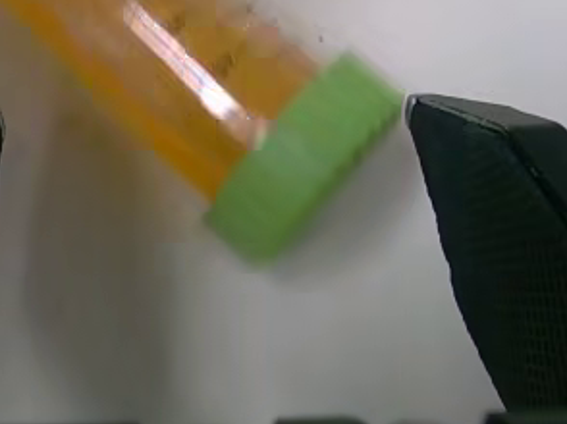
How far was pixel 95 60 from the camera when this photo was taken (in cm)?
10.7

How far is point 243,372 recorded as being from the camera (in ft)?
0.375

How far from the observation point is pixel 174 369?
4.45 inches

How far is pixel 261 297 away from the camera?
0.118 metres

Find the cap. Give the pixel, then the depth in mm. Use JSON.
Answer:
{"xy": [301, 159], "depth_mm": 105}

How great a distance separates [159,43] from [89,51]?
0.035 feet

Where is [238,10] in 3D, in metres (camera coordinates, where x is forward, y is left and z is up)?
(0.109, 0.006, 0.029)

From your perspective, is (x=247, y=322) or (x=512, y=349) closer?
(x=512, y=349)

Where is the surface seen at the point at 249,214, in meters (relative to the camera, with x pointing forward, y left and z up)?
(0.106, 0.005, 0.000)

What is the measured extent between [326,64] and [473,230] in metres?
0.032

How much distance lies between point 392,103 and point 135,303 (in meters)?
0.047

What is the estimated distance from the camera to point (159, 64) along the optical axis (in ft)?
0.345

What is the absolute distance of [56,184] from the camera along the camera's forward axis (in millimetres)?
117

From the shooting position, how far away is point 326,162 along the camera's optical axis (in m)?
0.106

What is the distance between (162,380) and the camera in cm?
11.2

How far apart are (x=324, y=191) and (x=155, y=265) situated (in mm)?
29
